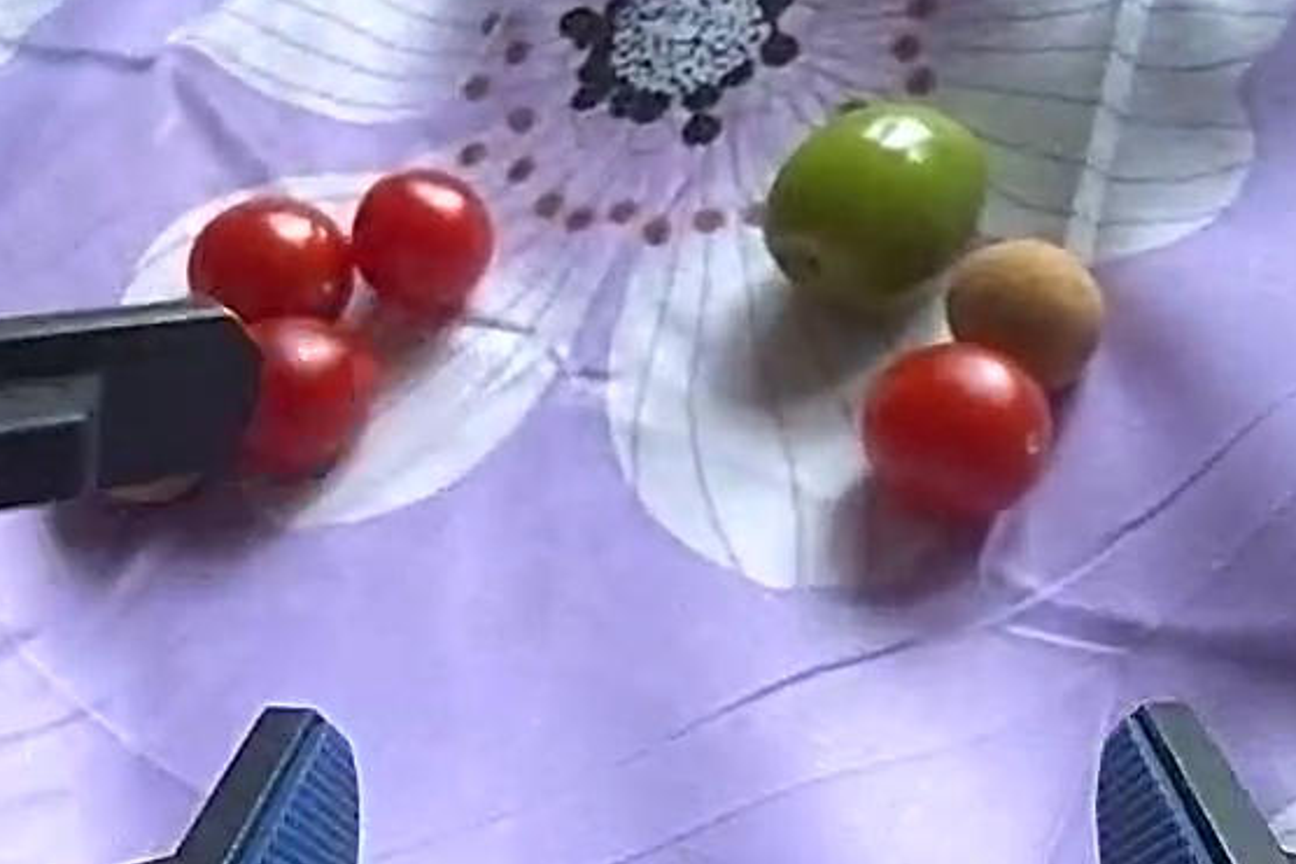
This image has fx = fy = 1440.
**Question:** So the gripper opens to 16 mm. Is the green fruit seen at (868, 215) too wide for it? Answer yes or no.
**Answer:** Yes

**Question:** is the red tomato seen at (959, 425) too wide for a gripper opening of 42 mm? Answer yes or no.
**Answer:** No

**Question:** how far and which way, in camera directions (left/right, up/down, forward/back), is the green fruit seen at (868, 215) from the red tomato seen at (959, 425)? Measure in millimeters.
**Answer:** left 11 / up 33 / forward 25

